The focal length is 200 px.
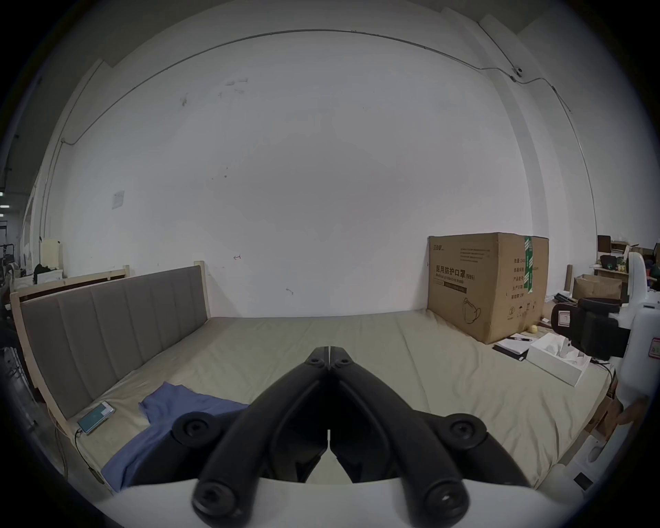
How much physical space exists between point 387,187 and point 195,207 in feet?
4.221

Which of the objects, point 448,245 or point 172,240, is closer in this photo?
point 448,245

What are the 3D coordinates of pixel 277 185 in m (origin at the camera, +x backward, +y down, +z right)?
(-1.113, -0.490, -0.324)

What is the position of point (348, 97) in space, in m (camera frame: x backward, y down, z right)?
(-1.076, -1.218, 0.130)

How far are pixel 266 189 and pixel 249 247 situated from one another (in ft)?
1.235

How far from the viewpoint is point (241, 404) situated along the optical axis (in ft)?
1.356

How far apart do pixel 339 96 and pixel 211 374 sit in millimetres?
1766

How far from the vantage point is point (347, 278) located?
1.189 meters

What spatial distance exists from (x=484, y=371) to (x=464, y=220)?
1.111 meters

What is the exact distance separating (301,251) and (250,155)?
2.397ft

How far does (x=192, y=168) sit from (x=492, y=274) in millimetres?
1866

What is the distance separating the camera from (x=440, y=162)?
1.150m

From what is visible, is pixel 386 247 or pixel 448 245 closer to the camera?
pixel 448 245

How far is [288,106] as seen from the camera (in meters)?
1.061

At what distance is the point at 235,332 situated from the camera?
91.6cm

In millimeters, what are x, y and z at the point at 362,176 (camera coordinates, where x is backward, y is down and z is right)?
(-1138, -558, 198)

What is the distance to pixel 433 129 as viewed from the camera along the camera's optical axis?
1.122 m

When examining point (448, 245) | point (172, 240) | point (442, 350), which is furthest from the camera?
point (172, 240)

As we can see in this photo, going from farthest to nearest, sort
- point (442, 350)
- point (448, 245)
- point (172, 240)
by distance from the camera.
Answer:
point (172, 240) > point (448, 245) > point (442, 350)

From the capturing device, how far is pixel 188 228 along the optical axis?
43.12 inches

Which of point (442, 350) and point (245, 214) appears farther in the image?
point (245, 214)

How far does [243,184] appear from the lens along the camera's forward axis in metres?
1.098

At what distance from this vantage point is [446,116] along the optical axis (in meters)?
1.112
